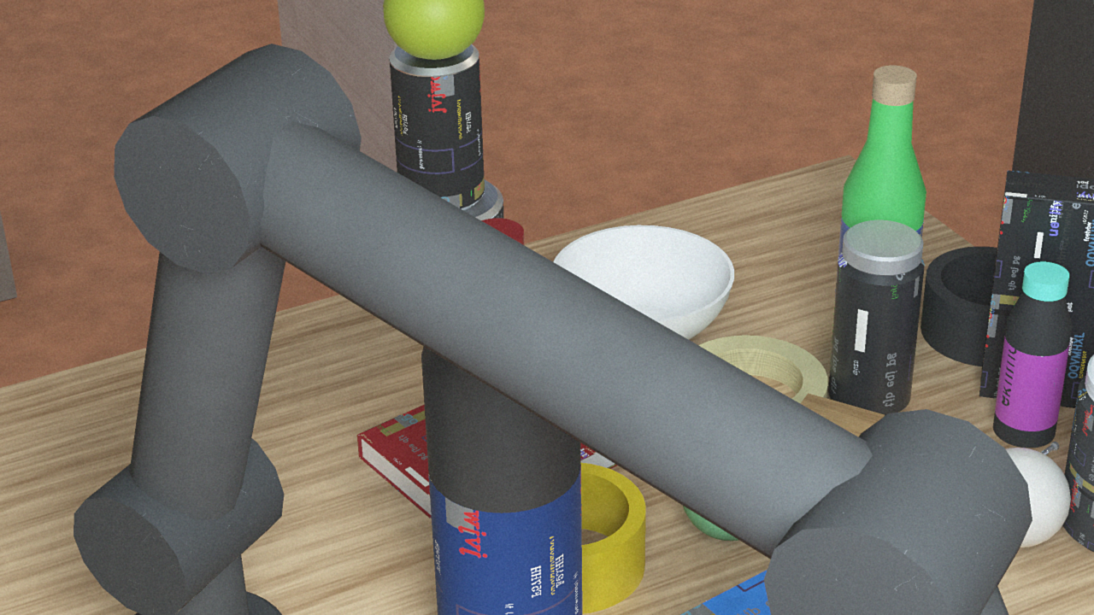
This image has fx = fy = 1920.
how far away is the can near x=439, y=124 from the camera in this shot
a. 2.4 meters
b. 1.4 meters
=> b
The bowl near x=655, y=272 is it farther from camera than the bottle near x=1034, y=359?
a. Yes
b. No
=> a
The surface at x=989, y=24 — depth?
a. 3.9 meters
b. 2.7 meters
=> a
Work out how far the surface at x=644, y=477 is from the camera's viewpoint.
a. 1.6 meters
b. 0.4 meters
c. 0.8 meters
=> c
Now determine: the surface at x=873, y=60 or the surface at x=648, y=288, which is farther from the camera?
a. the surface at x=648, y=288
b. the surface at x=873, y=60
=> b
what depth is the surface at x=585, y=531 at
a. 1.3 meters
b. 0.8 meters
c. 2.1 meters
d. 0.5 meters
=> a
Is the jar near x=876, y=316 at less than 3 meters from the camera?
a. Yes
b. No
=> a
